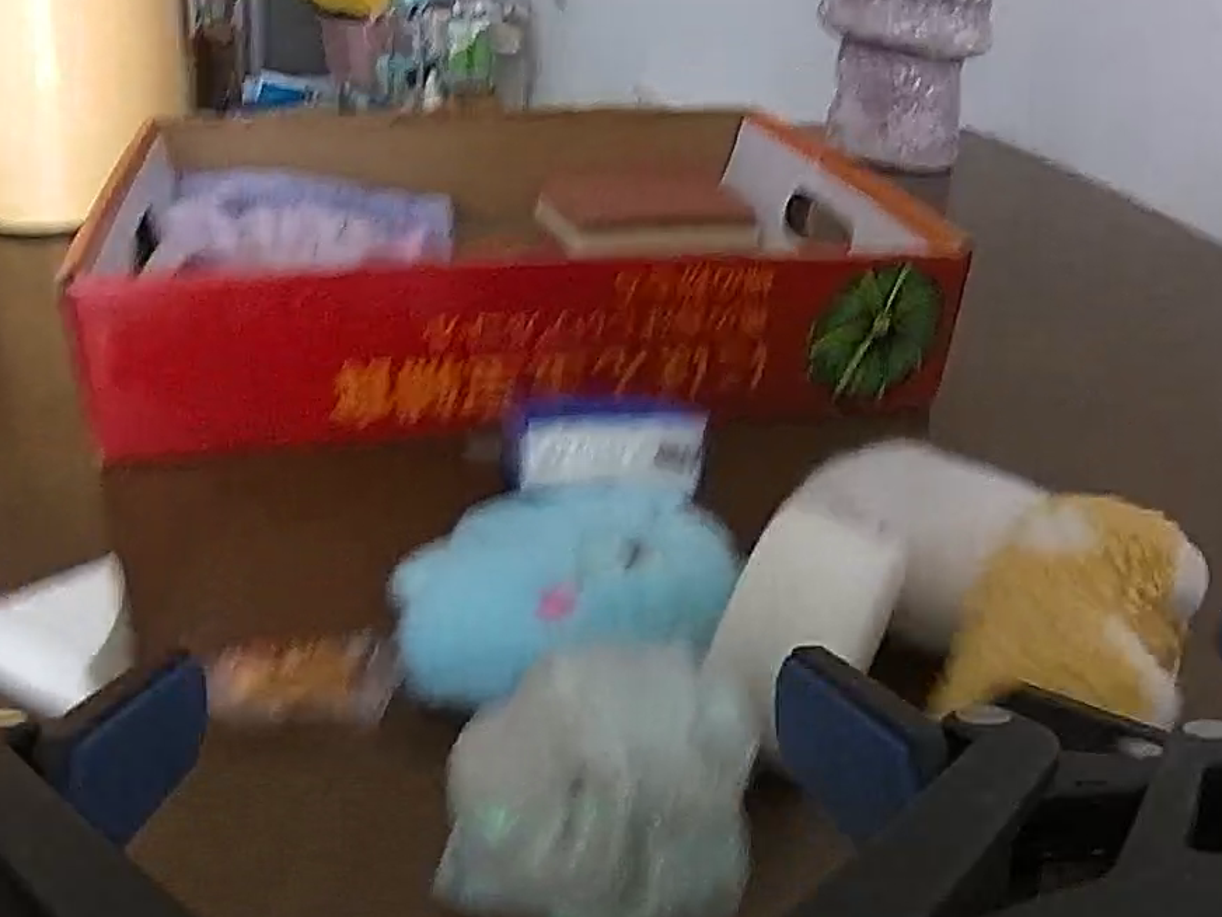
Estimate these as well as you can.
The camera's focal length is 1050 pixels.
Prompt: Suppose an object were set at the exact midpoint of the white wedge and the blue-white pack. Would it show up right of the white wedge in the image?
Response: Yes.

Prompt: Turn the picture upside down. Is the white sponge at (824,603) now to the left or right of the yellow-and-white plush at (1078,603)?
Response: Right.

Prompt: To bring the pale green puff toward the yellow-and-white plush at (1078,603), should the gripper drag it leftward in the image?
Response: No.

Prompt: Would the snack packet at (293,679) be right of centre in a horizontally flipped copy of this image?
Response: Yes.

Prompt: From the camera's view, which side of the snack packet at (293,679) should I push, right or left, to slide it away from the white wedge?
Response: Left.

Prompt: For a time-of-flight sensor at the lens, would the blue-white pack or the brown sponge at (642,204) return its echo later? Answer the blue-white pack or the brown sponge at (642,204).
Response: The brown sponge.

